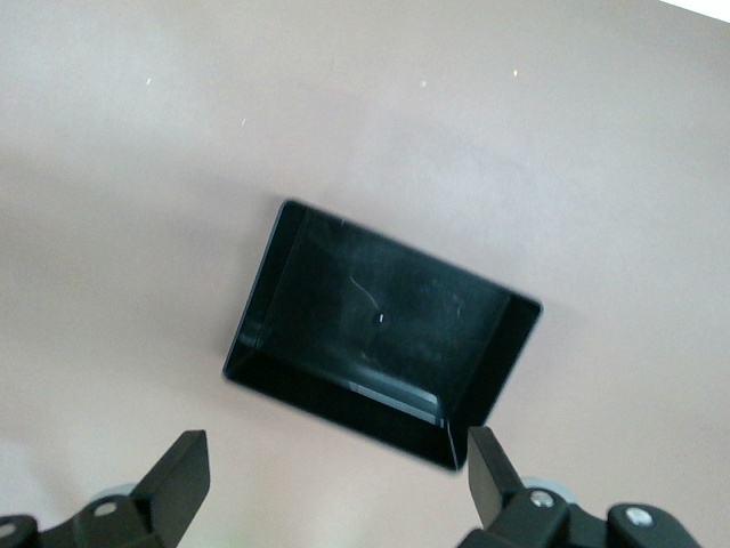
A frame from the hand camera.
What's the distance from my viewpoint to the spot at pixel (520, 432), in inches? Number only.
25
If you stretched a string from the spot at pixel (435, 338) straight to the spot at pixel (50, 371), how long would it be, in inches? Number only.
23
how far apart the spot at pixel (520, 432) and the spot at pixel (219, 222)
(in inches) Number only.
20
Say how far the spot at pixel (110, 139) is from the spot at pixel (688, 104). (in inches) Number only.
29
is the camera less than 18 in away from the spot at pixel (219, 222)
No
